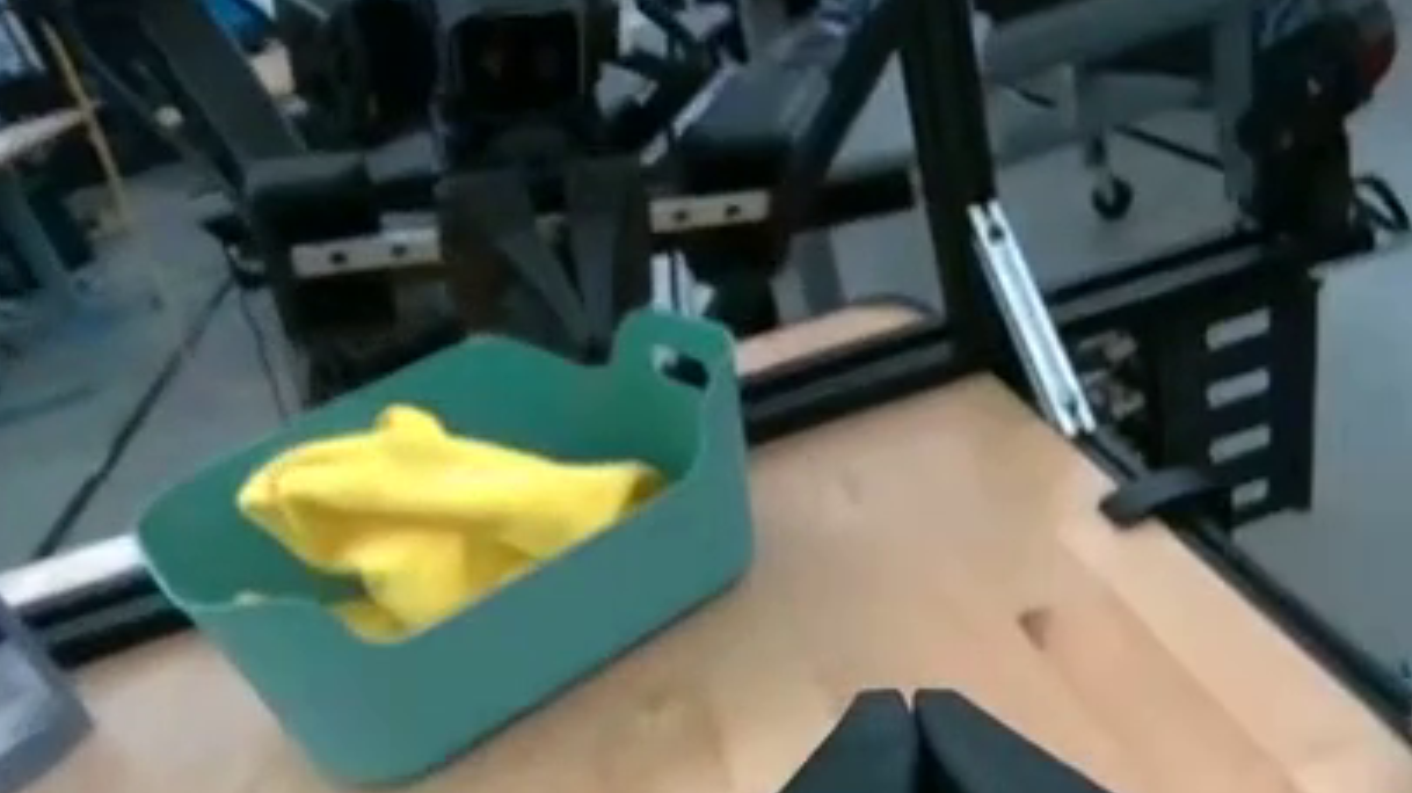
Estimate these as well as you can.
1. What's the minimum gripper opening that fits around the teal bin, in centimetres?
25.0
2. how far away is the yellow towel seen at (408, 506) from the teal bin seen at (384, 707)
(Unit: centimetres)
9.7
3. Give the depth of the teal bin relative to the camera. (Unit: centimetres)
48.8
4. how far away is the yellow towel from the camera in this shot
(Unit: centimetres)
52.5
